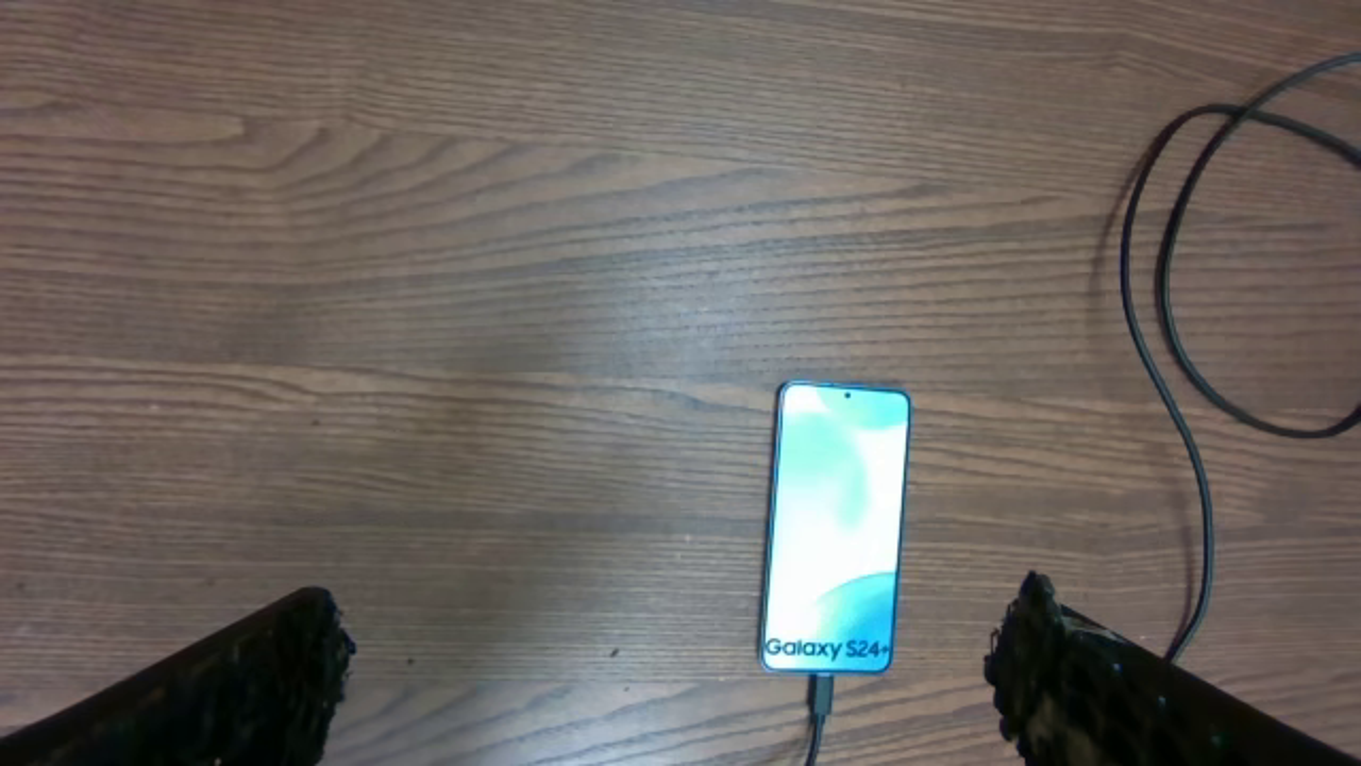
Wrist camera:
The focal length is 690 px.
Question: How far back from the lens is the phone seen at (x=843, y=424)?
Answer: It's about 37.7cm away.

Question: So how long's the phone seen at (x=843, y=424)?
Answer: 15.6cm end to end.

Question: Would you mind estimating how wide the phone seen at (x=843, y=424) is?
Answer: My estimate is 7.5cm.

